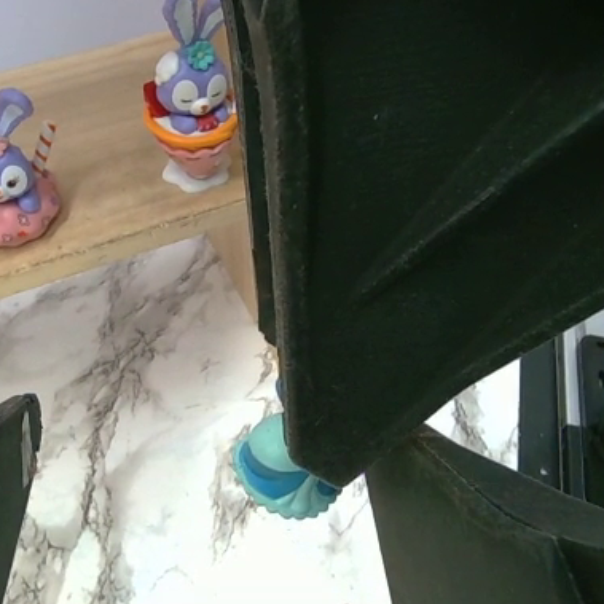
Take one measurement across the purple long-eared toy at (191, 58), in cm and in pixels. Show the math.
Physical span ≈ 2.8 cm
Edges: (161, 58), (219, 58)
Apparent span = 219 - 161 = 58 px
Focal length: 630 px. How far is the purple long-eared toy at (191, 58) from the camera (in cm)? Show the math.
Depth = focal length · physical span / apparent span = 630 · 2.8 / 58 = 30.4 cm
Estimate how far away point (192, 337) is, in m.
0.56
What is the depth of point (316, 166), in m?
0.08
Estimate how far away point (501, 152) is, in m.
0.07
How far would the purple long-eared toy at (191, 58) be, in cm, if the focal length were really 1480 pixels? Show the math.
Depth = focal length · physical span / apparent span = 1480 · 2.8 / 58 = 71.4 cm
